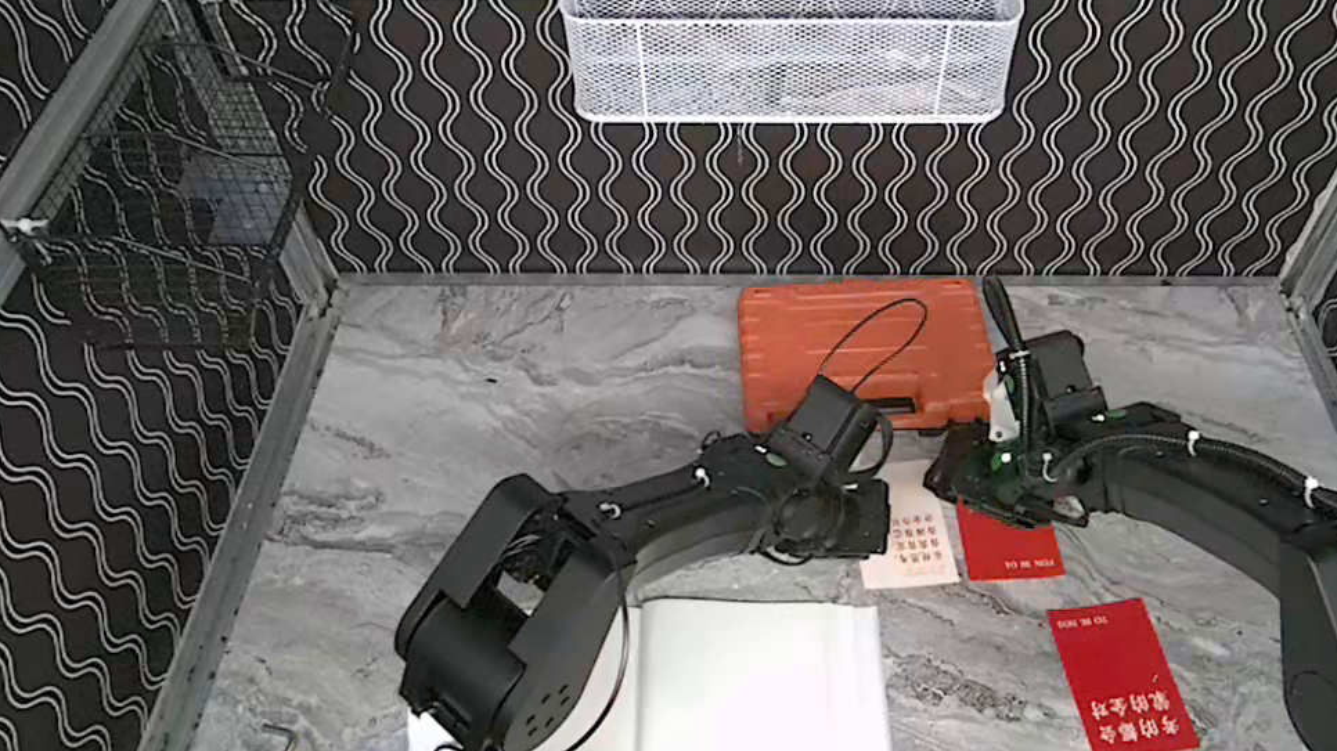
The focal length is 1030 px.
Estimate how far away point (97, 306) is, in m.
0.87
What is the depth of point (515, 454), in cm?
108.9
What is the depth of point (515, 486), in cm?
57.7
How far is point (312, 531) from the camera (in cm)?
102.2
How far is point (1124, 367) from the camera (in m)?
1.17
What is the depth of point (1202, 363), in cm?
115.8
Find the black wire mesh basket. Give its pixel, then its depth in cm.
(201, 140), 105.0 cm
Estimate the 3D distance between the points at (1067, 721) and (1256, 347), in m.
0.53
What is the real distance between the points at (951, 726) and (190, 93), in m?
0.94
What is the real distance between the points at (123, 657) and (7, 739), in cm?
14.4
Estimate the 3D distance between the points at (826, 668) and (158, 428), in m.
0.66
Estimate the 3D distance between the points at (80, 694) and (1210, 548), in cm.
86.3
